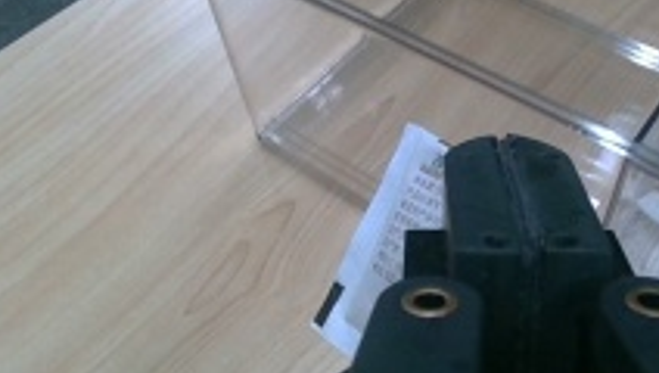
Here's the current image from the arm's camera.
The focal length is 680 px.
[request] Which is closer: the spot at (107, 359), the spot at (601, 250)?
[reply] The spot at (601, 250).
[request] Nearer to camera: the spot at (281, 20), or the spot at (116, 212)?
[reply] The spot at (281, 20).
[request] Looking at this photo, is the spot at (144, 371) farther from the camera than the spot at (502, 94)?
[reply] Yep.
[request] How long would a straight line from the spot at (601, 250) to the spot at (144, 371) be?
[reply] 0.215 metres.
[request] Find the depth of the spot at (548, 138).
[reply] 0.171 metres.
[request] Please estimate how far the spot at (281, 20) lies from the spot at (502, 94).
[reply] 0.085 metres.
